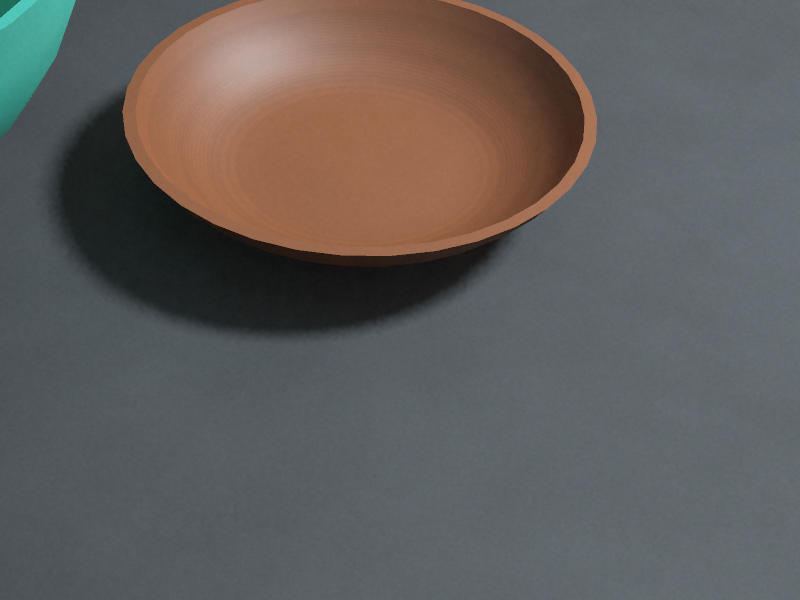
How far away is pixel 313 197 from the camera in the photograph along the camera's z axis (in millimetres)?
330

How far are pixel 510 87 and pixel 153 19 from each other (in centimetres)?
11.1

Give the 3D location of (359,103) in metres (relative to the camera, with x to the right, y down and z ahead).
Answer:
(-0.011, -0.052, 0.361)

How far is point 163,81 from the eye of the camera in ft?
1.115

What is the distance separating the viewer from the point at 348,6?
0.370 m

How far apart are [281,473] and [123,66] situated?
0.506ft

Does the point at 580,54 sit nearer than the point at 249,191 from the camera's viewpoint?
No

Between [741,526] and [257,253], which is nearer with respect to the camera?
[741,526]

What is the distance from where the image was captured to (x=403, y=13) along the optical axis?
0.370 metres

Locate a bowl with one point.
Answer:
[360, 126]

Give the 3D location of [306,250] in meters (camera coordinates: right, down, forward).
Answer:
(-0.020, -0.010, 0.288)

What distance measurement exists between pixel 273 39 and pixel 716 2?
14.3cm

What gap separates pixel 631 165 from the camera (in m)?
0.353

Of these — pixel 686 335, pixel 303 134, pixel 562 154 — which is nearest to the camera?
pixel 686 335

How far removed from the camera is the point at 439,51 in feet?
1.203

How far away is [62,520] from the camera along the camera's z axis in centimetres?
26.0

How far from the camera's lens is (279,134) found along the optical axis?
1.145ft

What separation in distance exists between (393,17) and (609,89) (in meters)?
0.063
